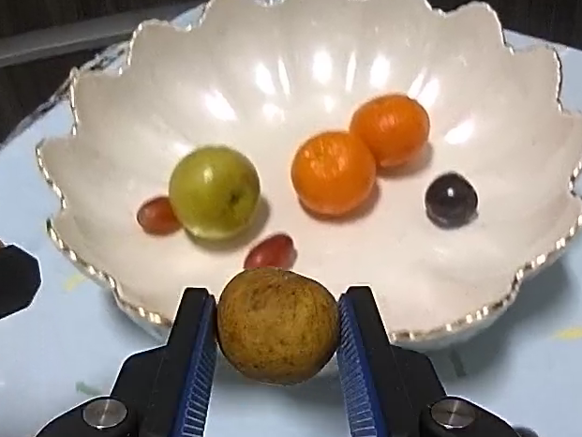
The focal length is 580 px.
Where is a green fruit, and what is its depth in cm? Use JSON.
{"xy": [212, 185], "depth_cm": 28.2}
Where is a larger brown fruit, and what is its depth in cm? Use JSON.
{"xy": [275, 316], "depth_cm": 10.6}
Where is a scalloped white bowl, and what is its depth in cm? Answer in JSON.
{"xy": [259, 75], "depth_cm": 39.2}
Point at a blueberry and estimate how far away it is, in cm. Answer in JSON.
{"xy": [452, 198], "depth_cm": 28.7}
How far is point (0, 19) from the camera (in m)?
0.628
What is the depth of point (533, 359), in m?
0.236
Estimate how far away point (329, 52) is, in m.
0.392
